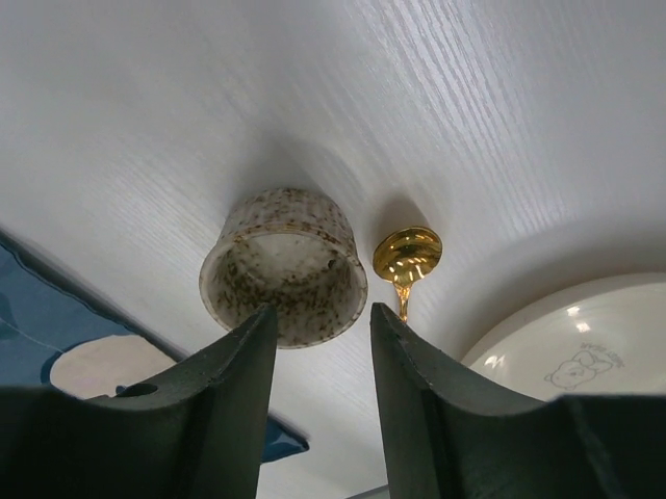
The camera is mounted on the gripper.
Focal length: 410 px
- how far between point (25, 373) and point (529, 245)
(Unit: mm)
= 319
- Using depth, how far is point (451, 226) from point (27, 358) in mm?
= 266
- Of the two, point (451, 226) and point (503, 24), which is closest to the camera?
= point (503, 24)
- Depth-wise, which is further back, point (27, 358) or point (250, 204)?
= point (27, 358)
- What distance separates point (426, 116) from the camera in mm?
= 171
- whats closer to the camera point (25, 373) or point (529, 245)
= point (529, 245)
